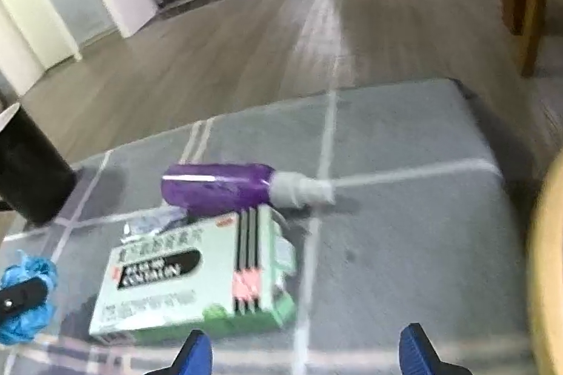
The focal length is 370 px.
(1) How far should the purple bottle at column 207, row 190 move left/right, up/down and forward/back, in the camera's frame, to reach where the green box at column 214, row 275 is?
A: 1 in to the right, 2 in down and 1 in back
B: 1 in to the right, 2 in up and 1 in back
Solution: A
(2) Is the purple bottle at column 207, row 190 more than 0.5 in wide from edge to edge?
A: Yes
B: No
Solution: A
